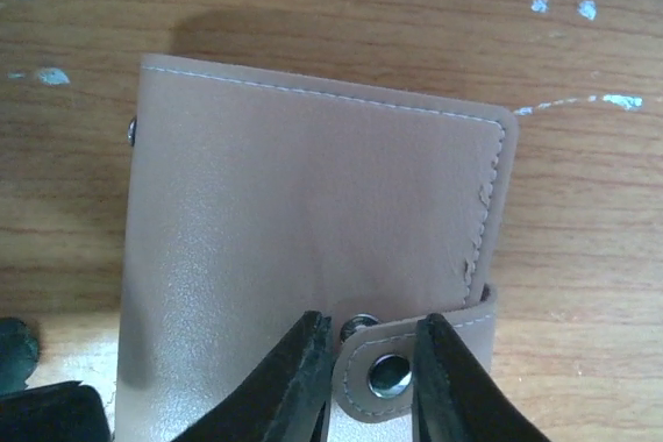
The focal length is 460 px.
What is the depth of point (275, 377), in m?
0.064
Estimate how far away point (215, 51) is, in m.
0.104
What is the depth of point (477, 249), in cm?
9.5
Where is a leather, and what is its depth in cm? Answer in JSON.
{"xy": [291, 194], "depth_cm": 9.0}
